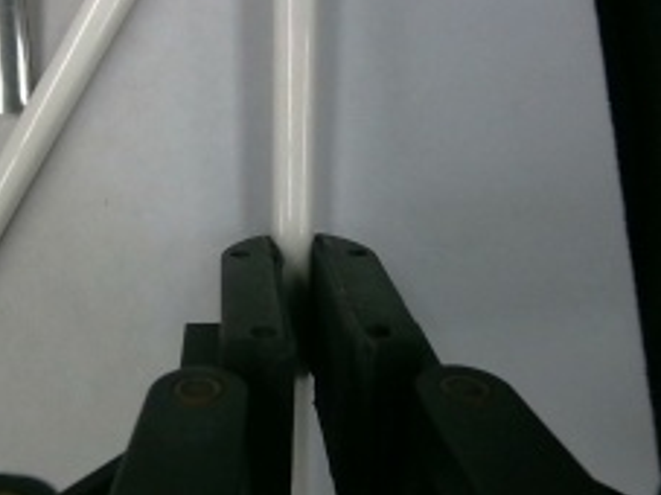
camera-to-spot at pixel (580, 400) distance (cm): 12.5
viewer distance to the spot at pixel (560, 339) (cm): 12.3
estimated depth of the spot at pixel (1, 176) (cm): 10.6
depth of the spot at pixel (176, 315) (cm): 11.4
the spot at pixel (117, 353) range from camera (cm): 11.3
